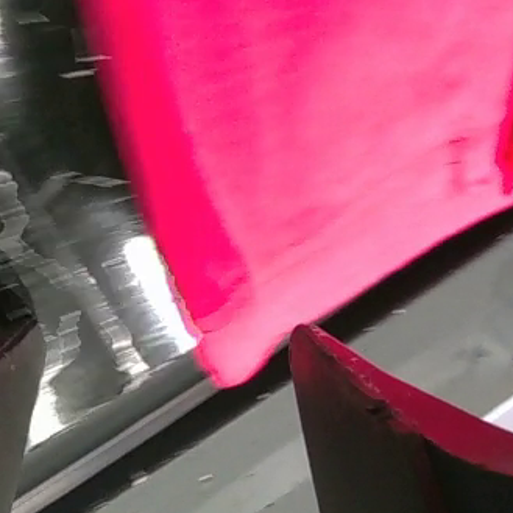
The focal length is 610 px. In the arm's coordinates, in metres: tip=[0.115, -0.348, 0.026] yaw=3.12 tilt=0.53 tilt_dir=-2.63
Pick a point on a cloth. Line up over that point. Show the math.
Cloth: at (350, 70)
Spot straight below the gripper: (135, 304)
Offset right in the image: about 0.053 m
Offset up in the image: about 0.058 m
Image right, in the arm's axes = (cos(yaw), sin(yaw)) = (cos(3.12), sin(3.12)) = (-1.000, 0.022)
Image up, in the arm's axes = (-sin(yaw), cos(yaw)) = (-0.022, -1.000)
Move = offset right * image right + offset up * image up = 0.053 * (-1.000, 0.022) + 0.058 * (-0.022, -1.000) = (-0.054, -0.057) m
Target = tip + move = (0.115, -0.348) + (-0.054, -0.057) = (0.061, -0.405) m
Distance to move = sqrt((-0.054)^2 + (-0.057)^2) = 0.079 m
Lined up before the move (within 0.02 m)? 0.079 >= 0.02, so no
